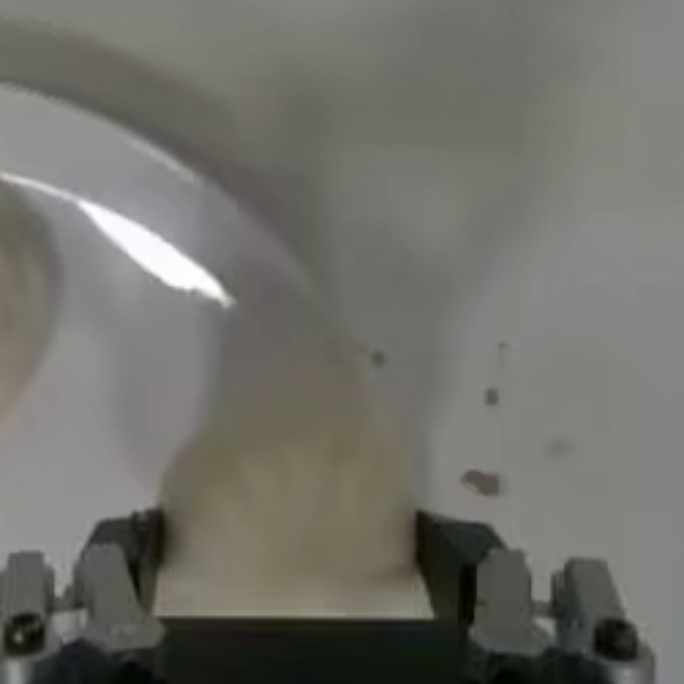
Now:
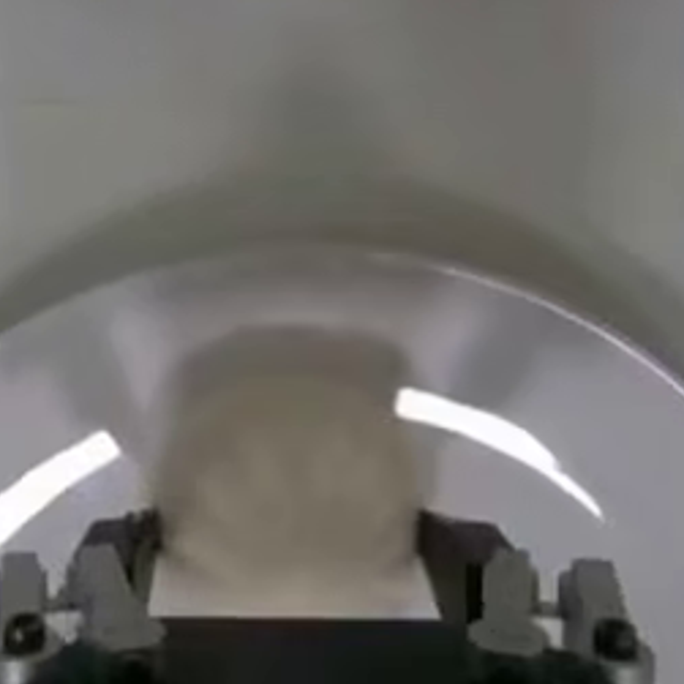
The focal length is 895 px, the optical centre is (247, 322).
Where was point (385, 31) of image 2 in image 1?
out of view
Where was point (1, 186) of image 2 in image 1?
out of view
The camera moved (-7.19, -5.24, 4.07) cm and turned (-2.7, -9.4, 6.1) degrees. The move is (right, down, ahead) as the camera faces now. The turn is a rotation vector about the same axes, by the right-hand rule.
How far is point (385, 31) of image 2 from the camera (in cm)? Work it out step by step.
Same point in image 1: out of view, so can't triangulate
Estimated depth ≈ 25.3 cm
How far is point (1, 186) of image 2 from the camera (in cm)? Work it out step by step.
Same point in image 1: out of view, so can't triangulate
Estimated depth ≈ 24.8 cm
